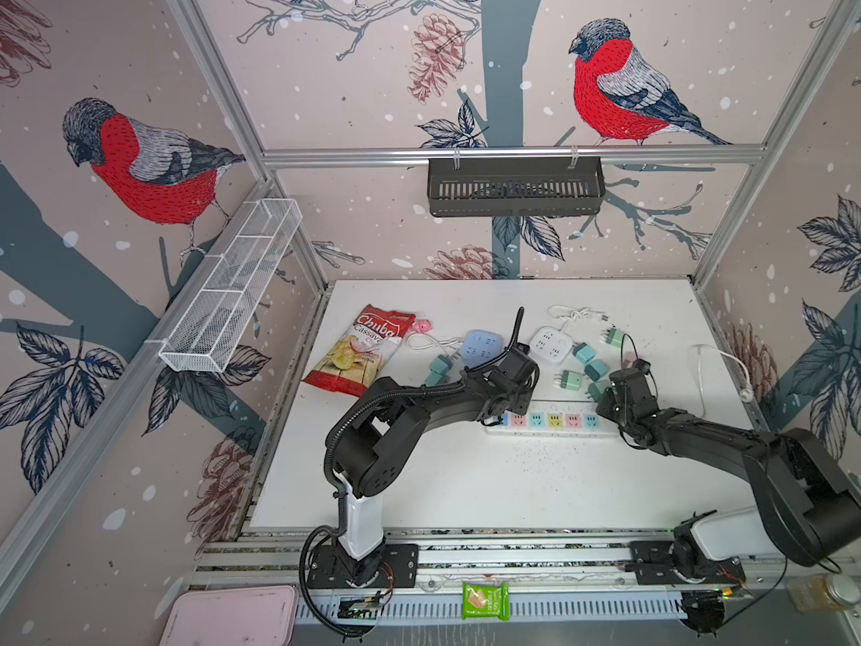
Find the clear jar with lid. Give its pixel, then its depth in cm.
(815, 593), 65.4 cm
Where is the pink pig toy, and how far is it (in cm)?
(422, 326), 110.2 cm
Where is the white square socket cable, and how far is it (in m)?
(569, 314), 1.129 m
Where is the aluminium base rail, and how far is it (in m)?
(593, 575), 0.741 m
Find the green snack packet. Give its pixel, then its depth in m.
(477, 601), 0.702 m
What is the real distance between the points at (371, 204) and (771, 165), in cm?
100.2
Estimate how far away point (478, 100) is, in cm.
88.2
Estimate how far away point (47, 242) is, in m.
0.534
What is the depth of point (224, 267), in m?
0.788
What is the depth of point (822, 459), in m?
0.464
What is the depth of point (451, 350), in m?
1.058
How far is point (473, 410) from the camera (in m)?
0.650
